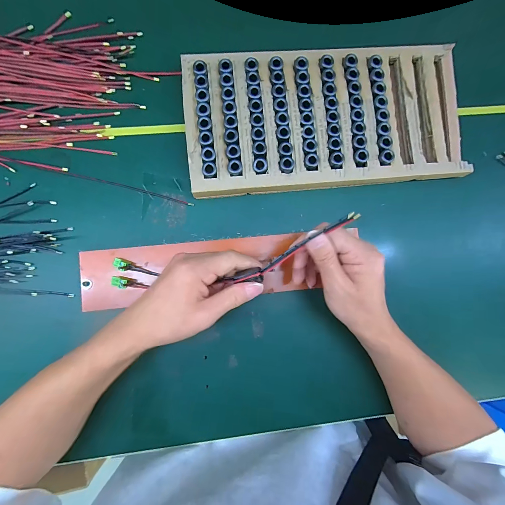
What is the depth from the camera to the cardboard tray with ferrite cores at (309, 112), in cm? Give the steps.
Opposite edges: (184, 125), (457, 103)
Physical size across the view ≈ 35.5 cm
Size in pixels = √((457 - 184)² + (125 - 103)²) = 274 px
Focal length ≈ 260 px
Depth = focal length × physical size / size in pixels = 260 × 35.5 / 274 = 33.7 cm
